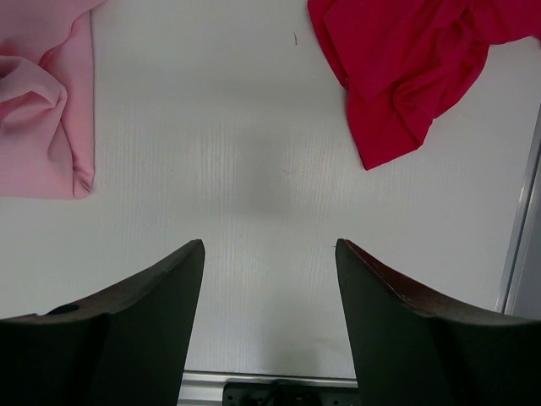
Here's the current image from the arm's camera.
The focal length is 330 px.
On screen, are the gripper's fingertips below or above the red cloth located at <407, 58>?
The gripper's fingertips appear below the red cloth located at <407, 58> in the picture.
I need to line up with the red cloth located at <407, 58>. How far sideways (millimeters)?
Roughly 138 millimeters right for the red cloth located at <407, 58>.
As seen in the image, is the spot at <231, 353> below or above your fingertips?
The spot at <231, 353> appears below the fingertips in the image.
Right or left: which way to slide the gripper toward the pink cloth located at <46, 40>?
The answer is left.
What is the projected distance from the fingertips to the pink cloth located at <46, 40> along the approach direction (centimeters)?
25.9 centimeters along the approach axis.
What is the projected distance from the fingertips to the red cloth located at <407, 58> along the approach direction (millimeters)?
The red cloth located at <407, 58> is 246 millimeters ahead.
